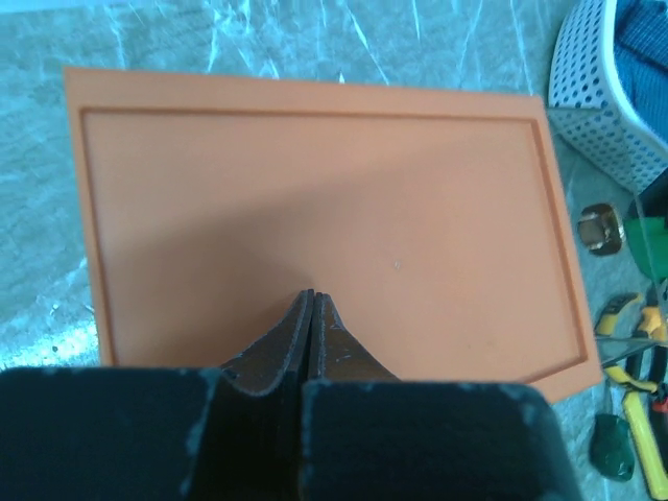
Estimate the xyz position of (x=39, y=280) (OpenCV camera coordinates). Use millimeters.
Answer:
(-176, 16, 242)

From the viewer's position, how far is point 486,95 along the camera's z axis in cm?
20.7

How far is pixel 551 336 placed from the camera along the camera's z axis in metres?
0.211

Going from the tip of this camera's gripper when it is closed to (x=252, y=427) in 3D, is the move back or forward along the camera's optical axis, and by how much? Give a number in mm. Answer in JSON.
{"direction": "back", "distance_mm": 102}

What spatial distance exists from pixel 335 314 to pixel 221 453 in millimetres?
82

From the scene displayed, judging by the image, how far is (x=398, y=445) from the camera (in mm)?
30

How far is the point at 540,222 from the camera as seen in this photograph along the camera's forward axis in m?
0.219

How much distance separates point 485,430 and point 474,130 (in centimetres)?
20.0

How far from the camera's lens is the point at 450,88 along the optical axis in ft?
1.335

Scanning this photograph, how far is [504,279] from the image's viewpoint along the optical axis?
0.203 meters

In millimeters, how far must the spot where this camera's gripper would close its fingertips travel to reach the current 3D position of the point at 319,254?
21

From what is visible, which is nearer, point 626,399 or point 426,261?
point 426,261

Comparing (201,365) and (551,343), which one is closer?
(201,365)

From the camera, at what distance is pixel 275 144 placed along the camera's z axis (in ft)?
0.523

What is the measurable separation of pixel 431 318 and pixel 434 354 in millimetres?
15

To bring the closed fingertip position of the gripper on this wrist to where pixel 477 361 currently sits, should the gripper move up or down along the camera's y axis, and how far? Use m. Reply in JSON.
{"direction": "down", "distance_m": 0.033}

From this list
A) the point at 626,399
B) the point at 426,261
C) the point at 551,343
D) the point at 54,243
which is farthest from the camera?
the point at 626,399

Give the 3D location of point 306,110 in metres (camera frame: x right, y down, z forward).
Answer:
(-0.011, -0.058, 0.165)

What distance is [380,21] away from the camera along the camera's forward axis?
1.244ft

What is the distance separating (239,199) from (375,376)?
0.096m

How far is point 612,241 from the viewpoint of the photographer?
0.289 metres

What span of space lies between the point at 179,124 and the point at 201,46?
7.79 inches

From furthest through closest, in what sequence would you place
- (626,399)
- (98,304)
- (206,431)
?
(626,399) → (98,304) → (206,431)

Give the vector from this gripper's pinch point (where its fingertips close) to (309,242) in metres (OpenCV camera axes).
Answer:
(-0.003, -0.022, 0.011)

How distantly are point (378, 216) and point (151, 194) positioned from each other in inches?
3.53

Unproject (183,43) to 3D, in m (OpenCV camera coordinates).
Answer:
(-0.110, -0.155, 0.298)

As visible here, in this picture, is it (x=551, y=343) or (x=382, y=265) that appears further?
(x=551, y=343)
